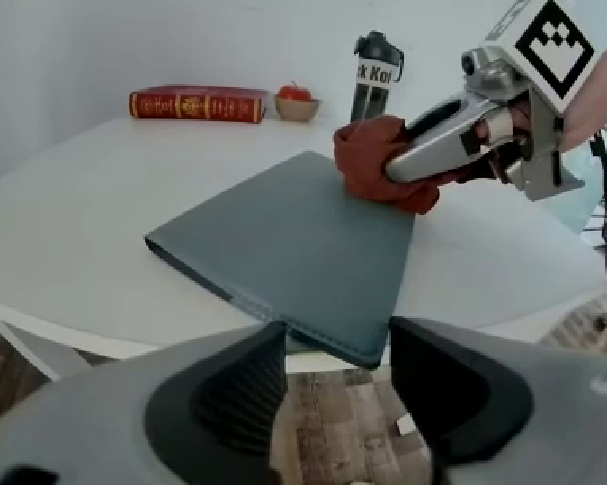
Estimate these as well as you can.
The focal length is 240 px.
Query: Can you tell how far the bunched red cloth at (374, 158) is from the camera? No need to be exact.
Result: 18 cm
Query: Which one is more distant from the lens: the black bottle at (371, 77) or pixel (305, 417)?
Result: pixel (305, 417)
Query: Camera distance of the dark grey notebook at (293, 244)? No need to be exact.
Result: 16 cm
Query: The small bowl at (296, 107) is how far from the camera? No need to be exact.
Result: 46 cm
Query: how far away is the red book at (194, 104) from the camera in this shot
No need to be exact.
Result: 41 cm
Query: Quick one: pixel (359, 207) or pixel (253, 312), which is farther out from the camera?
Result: pixel (359, 207)
